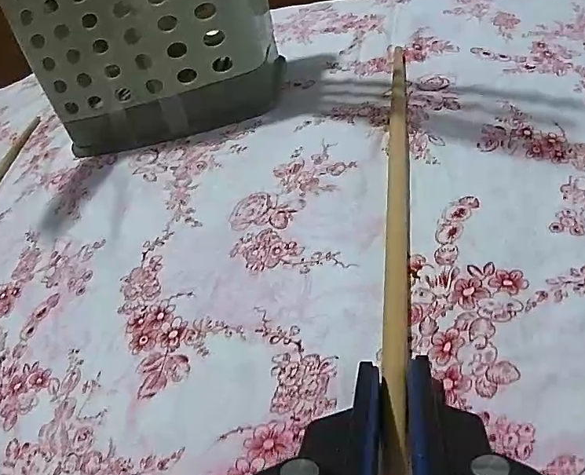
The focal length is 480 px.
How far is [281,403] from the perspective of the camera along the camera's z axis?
131 millimetres

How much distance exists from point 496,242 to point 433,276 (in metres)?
0.025

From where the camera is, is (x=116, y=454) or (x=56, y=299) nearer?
(x=116, y=454)

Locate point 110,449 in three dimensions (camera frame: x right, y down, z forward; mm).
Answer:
(-60, 64, 134)

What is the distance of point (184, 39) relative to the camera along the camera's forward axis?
207mm

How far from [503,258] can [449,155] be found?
0.186 ft

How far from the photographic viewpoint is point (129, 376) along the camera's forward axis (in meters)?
0.151

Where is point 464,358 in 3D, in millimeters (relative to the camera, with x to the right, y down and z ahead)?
(47, 34, 125)

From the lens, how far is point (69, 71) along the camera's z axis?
21.9cm

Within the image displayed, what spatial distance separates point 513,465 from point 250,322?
0.322ft

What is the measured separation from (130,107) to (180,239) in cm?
8.9

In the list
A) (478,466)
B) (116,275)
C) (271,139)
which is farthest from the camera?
(271,139)

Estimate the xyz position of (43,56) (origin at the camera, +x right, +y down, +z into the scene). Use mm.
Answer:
(-132, -91, 214)

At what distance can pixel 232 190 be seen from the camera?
0.201 metres

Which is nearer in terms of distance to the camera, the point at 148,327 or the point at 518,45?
the point at 148,327

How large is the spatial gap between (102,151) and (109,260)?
9.0 centimetres

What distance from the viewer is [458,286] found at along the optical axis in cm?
14.1

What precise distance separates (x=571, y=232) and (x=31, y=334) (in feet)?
0.686

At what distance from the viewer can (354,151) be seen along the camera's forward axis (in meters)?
0.199

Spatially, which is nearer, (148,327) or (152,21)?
(148,327)

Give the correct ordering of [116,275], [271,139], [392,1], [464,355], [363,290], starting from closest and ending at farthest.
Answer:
[464,355] < [363,290] < [116,275] < [271,139] < [392,1]

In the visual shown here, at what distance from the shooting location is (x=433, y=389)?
0.320 ft

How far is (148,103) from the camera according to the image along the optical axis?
231 mm
